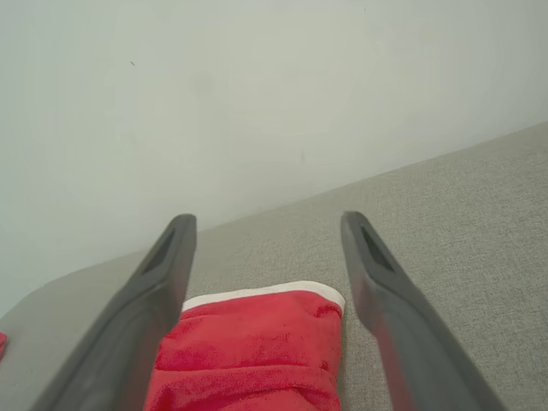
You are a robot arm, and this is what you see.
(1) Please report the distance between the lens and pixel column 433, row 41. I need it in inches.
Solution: 19.2 in.
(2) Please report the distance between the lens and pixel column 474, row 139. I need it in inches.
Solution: 21.2 in.
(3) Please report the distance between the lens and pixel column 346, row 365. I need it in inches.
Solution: 9.0 in.
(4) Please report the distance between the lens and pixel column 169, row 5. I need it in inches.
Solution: 21.1 in.
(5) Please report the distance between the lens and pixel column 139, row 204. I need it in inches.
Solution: 28.5 in.
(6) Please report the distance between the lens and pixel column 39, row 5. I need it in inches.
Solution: 22.6 in.
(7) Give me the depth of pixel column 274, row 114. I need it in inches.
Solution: 23.0 in.
